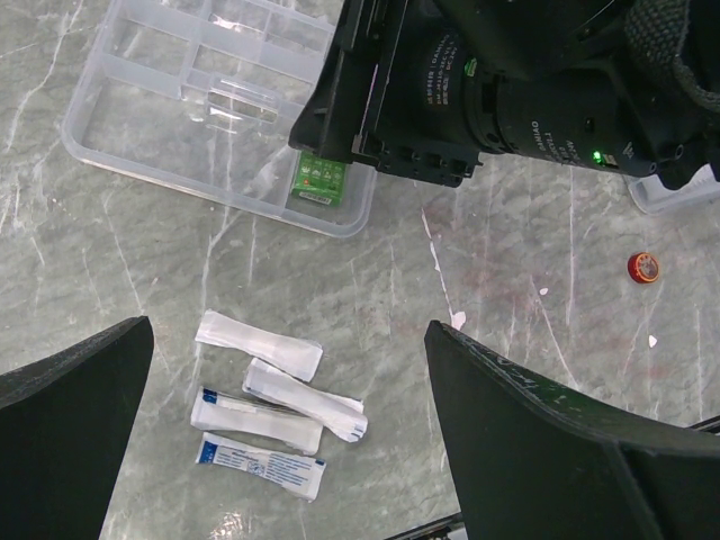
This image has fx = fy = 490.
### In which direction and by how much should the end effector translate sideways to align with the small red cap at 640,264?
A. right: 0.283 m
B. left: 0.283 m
A

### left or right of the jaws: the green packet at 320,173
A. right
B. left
A

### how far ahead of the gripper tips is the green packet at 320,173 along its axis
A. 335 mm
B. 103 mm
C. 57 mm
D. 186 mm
D

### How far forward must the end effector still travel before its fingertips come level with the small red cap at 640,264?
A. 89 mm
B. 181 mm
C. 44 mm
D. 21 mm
B

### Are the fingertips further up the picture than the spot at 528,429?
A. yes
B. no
A

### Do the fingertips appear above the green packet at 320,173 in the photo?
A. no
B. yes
A

